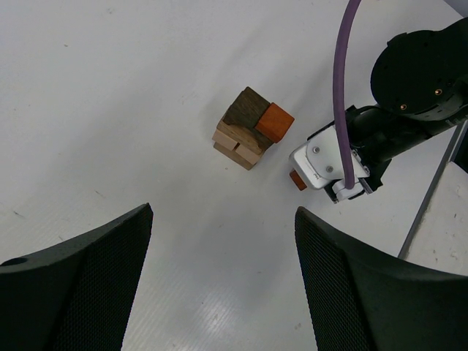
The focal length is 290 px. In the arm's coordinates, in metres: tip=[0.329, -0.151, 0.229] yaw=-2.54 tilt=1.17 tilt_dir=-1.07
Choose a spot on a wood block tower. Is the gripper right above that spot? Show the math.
Wood block tower: pixel (254, 123)
Spot straight below the gripper: (190, 238)
Offset right in the image ≈ 0.050 m
Offset up in the image ≈ 0.108 m
Image right, in the arm's axes = (cos(yaw), sin(yaw)) = (cos(-2.54), sin(-2.54)) = (-0.824, -0.566)
Image up, in the arm's axes = (-sin(yaw), cos(yaw)) = (0.566, -0.824)
Move = offset right × image right + offset up × image up = 0.050 × (-0.824, -0.566) + 0.108 × (0.566, -0.824) = (0.020, -0.117) m
New position = tip + move = (0.329, -0.151) + (0.020, -0.117) = (0.349, -0.268) m
Distance to move = √(0.020² + (-0.117)²) = 0.119 m
Lined up (within 0.02 m)? 0.119 ≥ 0.02, so no
